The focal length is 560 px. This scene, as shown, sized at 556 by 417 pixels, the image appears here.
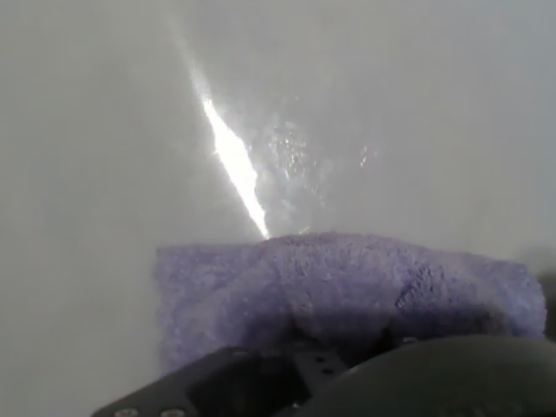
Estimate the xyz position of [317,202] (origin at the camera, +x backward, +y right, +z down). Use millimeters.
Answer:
(-232, 16, -3)

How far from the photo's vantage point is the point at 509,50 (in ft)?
0.783

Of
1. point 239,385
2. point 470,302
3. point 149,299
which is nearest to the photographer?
point 239,385

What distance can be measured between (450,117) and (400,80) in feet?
0.082

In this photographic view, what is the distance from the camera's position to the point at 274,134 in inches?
9.20

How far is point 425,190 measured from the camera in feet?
0.767

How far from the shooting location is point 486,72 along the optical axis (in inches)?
9.36

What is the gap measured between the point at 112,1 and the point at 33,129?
6.3 cm

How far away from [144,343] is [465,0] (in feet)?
0.630

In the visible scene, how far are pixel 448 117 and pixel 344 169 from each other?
0.155 ft

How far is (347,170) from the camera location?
23.4cm

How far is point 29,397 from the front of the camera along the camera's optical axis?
0.734 ft

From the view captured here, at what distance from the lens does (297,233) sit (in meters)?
0.231

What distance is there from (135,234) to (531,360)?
0.168 metres

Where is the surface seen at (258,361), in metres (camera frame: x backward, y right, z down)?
(-0.131, -0.005, 0.035)

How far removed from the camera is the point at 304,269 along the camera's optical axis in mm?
165

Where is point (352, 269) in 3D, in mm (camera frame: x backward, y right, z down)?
(-163, 21, 17)

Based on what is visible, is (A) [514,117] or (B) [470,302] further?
(A) [514,117]

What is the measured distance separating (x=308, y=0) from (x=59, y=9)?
0.344ft

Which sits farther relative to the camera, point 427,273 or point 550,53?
point 550,53

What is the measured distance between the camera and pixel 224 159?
23.2 cm

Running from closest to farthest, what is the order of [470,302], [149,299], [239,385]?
[239,385]
[470,302]
[149,299]
